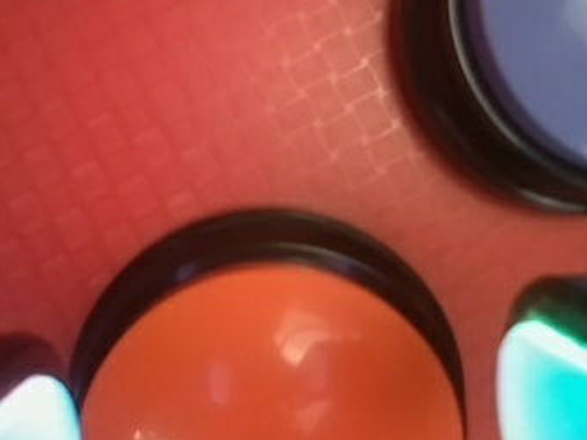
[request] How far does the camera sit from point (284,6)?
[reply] ~128 millimeters.
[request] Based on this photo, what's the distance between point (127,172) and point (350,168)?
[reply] ~51 millimeters.
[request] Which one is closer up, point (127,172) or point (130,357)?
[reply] Point (130,357).
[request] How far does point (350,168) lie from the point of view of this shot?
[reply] ~132 millimeters.
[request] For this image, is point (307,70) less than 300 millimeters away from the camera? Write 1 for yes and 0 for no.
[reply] 1
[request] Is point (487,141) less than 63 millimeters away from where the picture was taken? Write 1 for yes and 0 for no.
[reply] 0
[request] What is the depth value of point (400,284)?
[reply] ~112 millimeters.
